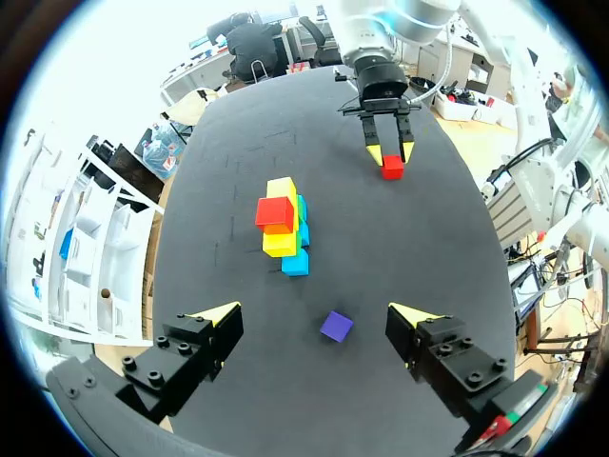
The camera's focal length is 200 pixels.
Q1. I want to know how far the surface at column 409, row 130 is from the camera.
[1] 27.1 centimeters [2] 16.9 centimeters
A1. [1]

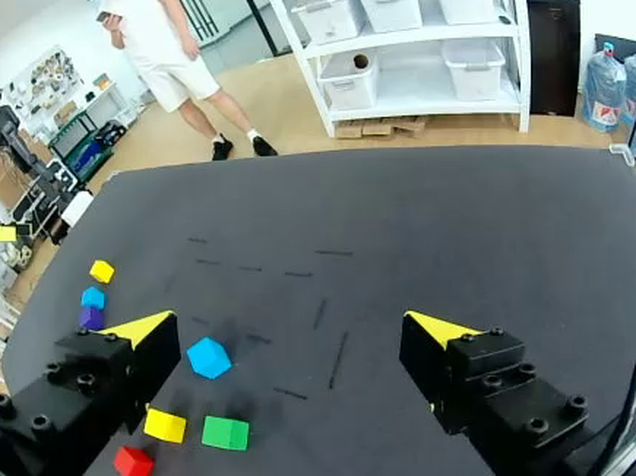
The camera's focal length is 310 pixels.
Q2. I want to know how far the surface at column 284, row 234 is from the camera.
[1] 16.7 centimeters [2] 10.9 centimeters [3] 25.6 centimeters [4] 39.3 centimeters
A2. [4]

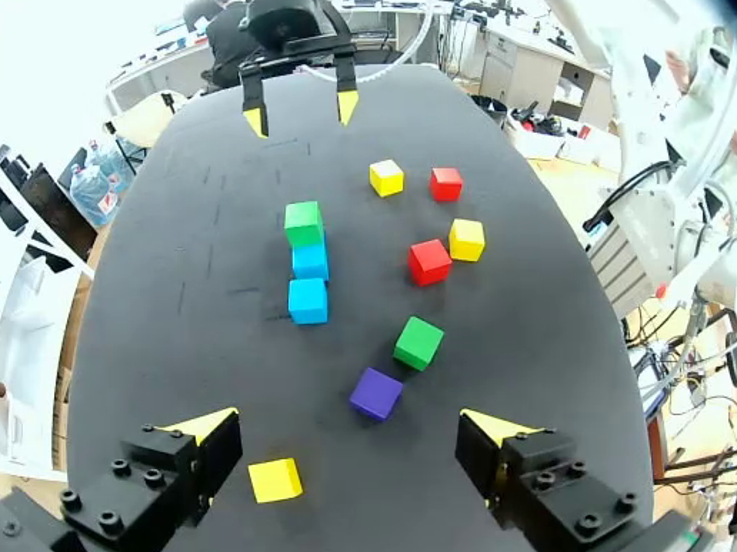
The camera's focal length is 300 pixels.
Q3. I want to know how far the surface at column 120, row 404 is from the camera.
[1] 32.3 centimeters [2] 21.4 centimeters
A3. [2]

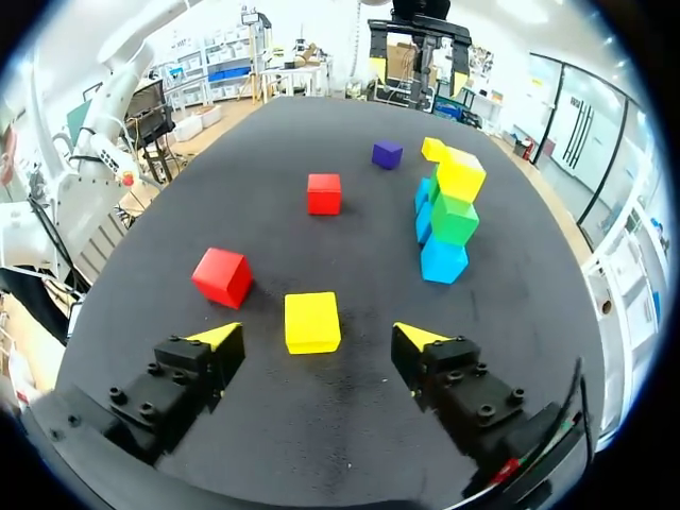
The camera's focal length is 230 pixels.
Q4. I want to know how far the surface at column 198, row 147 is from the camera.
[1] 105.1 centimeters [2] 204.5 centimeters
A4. [2]

